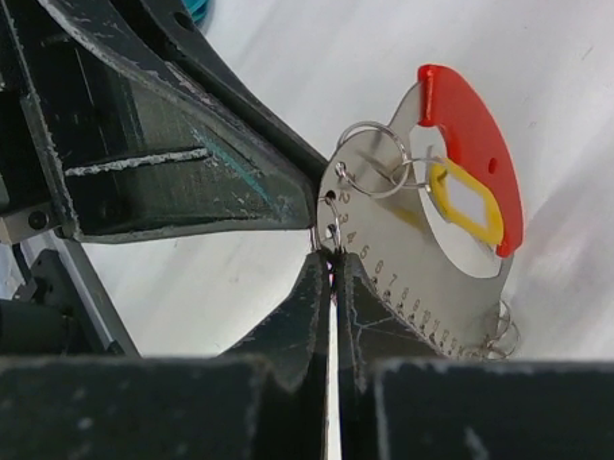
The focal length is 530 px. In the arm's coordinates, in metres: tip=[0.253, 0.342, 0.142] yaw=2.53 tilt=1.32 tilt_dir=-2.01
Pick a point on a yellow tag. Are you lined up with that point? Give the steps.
Yellow tag: pixel (467, 204)
Where the gripper would land if lowered straight down: (392, 284)
Offset right in the picture ≈ 0.024 m
Offset up in the picture ≈ 0.029 m
Picture right, in the arm's axes = (cos(yaw), sin(yaw)) = (cos(2.53), sin(2.53)) = (-0.819, 0.574)
Picture up, in the arm's axes = (-sin(yaw), cos(yaw)) = (-0.574, -0.819)
Move = offset right × picture right + offset up × picture up = 0.024 × (-0.819, 0.574) + 0.029 × (-0.574, -0.819) = (-0.036, -0.010) m
Goal = tip + move = (0.253, 0.342) + (-0.036, -0.010) = (0.217, 0.332) m
Distance to move = √((-0.036)² + (-0.010)²) = 0.037 m
Lined up (within 0.02 m)? 0.037 ≥ 0.02, so no
